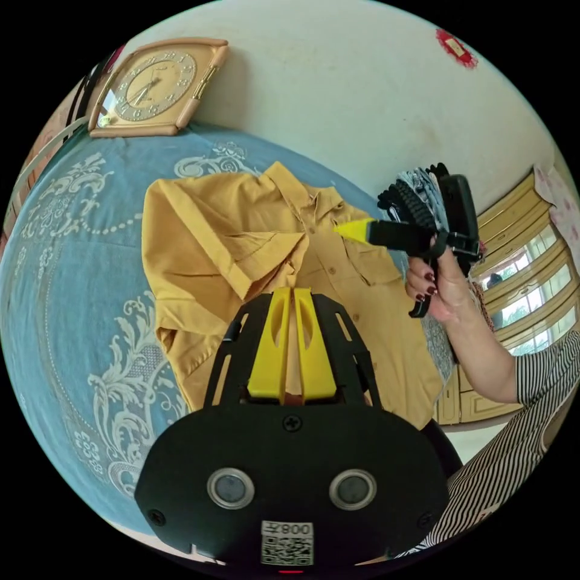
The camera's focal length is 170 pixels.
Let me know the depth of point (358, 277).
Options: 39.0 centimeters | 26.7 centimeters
39.0 centimeters
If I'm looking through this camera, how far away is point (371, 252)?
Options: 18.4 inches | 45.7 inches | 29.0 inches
18.4 inches
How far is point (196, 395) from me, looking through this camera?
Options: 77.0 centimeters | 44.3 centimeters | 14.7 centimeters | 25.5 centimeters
14.7 centimeters
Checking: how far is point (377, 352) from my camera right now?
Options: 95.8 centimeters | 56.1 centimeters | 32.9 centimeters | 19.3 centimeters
32.9 centimeters
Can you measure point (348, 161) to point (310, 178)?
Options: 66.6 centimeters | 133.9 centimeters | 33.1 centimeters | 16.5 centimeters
33.1 centimeters
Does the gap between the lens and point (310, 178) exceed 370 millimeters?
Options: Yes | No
Yes
